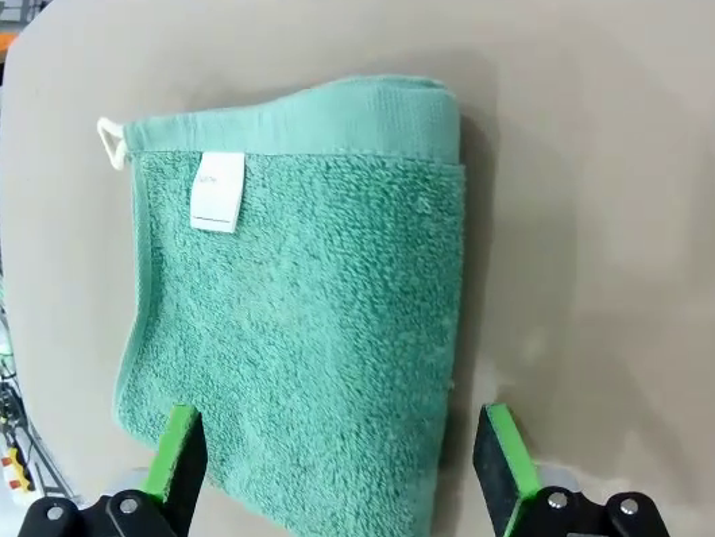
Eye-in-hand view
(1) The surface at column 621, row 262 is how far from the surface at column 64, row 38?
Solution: 0.466 m
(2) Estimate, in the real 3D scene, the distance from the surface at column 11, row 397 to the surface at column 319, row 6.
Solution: 1.892 m
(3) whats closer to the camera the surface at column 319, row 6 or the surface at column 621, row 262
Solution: the surface at column 621, row 262
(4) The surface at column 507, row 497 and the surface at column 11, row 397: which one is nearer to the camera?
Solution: the surface at column 507, row 497
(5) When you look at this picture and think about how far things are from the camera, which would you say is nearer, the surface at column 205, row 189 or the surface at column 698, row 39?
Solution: the surface at column 698, row 39
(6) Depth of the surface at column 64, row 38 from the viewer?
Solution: 0.357 m
